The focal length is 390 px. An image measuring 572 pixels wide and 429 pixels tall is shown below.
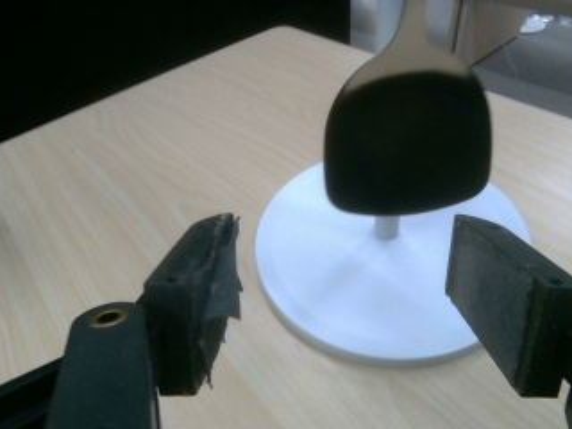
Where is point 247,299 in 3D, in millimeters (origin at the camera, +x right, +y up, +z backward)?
(-28, -63, -290)

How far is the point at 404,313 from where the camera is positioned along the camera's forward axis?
0.25m

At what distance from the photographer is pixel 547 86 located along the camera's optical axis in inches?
63.30

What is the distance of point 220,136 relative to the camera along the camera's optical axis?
0.44 meters

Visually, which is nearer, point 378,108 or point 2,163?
point 378,108

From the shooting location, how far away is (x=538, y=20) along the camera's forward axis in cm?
197.6

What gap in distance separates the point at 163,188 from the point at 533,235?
13.09 inches

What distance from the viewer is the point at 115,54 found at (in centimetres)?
97.2

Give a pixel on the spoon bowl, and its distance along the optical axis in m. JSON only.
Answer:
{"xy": [410, 134], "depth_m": 0.173}

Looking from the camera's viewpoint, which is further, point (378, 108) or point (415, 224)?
point (415, 224)

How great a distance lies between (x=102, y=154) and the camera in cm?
45.2

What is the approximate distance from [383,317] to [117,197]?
28.4cm

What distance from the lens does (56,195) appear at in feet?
1.34

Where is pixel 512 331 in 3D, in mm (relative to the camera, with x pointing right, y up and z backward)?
(44, -23, -72)

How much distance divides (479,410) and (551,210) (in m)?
0.18

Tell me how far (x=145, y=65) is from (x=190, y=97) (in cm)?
61.2

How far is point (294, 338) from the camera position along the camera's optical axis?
0.862 ft
